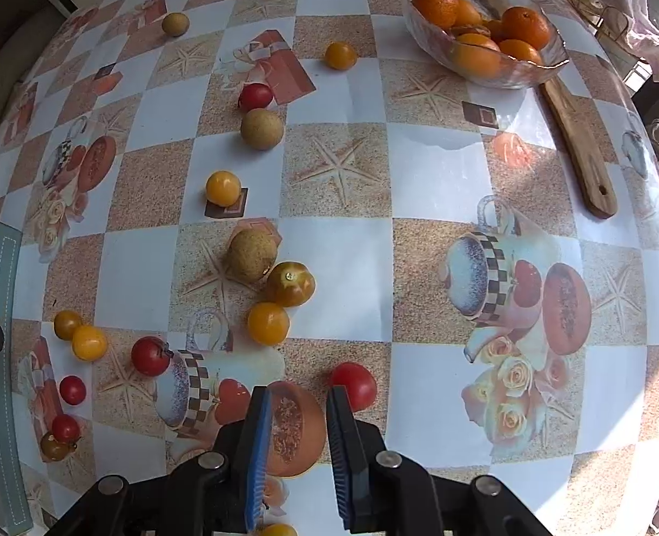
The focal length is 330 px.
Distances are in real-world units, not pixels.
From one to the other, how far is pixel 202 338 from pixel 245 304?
0.104ft

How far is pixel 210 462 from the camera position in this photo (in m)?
0.066

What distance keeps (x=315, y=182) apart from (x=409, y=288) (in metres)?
0.080

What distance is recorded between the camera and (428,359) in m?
0.162

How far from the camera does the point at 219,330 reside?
0.174 m

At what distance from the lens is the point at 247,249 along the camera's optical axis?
15.8 centimetres

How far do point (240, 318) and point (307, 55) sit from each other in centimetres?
19.7

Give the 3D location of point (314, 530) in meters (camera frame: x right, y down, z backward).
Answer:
(-0.005, 0.145, -0.143)

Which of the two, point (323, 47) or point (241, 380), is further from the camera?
point (323, 47)

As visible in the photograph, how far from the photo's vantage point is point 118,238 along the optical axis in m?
0.194

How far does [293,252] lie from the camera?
0.593 feet

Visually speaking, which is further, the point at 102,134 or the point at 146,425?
the point at 102,134

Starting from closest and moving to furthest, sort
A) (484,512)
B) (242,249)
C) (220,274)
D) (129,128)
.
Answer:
(484,512)
(242,249)
(220,274)
(129,128)

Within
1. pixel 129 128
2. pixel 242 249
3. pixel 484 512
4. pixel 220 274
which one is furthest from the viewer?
pixel 129 128

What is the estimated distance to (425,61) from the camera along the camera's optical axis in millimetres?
209

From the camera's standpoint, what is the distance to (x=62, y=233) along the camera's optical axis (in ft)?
0.661

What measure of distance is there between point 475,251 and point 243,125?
0.150 metres

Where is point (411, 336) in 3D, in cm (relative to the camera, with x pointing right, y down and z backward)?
(4.3, 3.4, -16.5)

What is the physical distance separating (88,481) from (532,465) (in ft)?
0.981

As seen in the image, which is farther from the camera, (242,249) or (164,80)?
(164,80)

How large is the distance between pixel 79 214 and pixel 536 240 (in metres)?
0.320

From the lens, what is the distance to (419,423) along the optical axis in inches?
6.09

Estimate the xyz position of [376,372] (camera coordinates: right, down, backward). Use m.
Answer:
(0.025, 0.053, -0.163)
